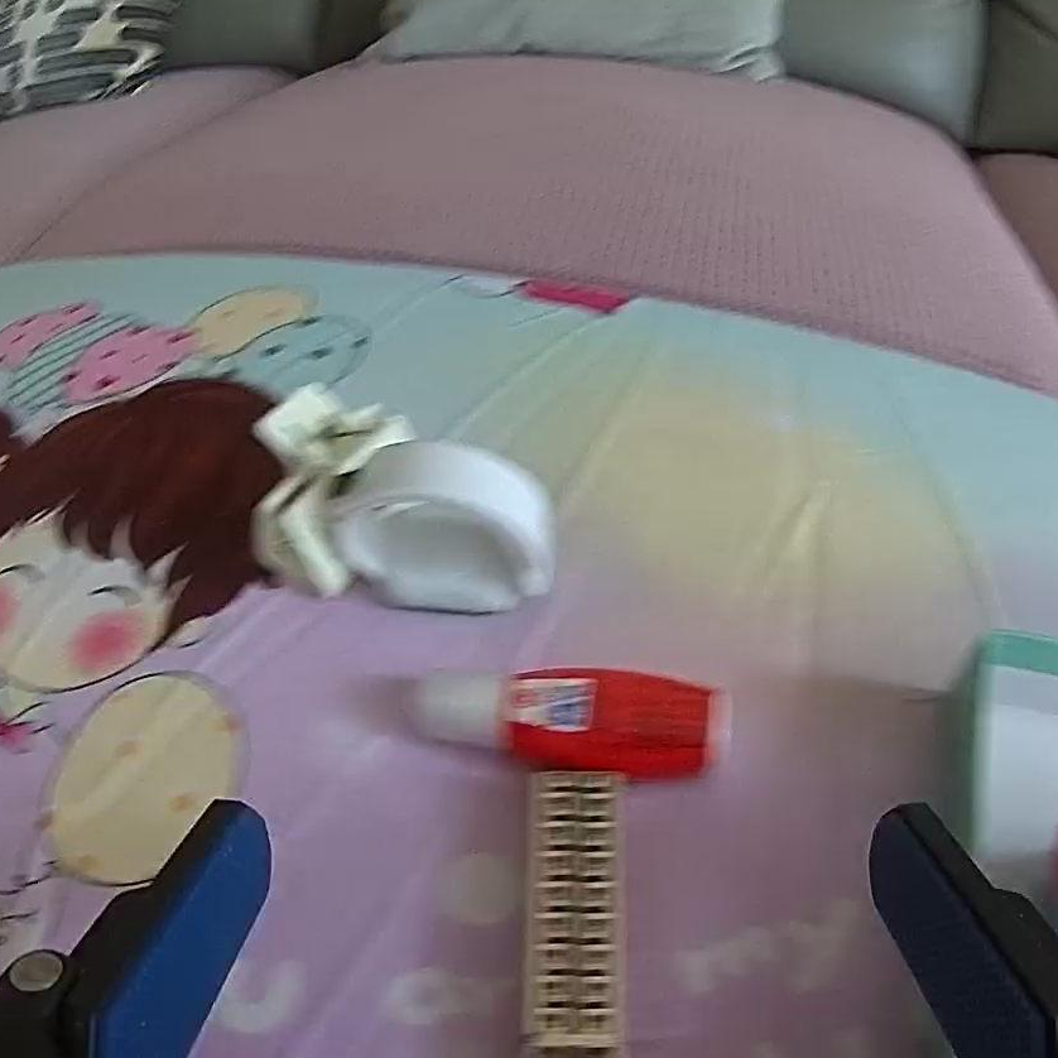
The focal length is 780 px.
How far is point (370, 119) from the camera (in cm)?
50.4
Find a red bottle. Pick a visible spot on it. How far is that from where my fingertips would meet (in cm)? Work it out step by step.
Where the fingertips would meet: pixel (563, 799), depth ≈ 13.1 cm
Red bottle: pixel (648, 727), depth ≈ 18.2 cm
Ahead = object depth - fingertip depth = 18.2 - 13.1 = 5.1 cm
Right of the fingertips ≈ 2.0 cm
Down from the fingertips ≈ -0.4 cm
Total distance = √(ahead² + right² + down²) = √(5.1² + 2.0² + (-0.4)²) = 5.5 cm
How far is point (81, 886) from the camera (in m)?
0.17
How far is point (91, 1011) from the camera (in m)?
0.06
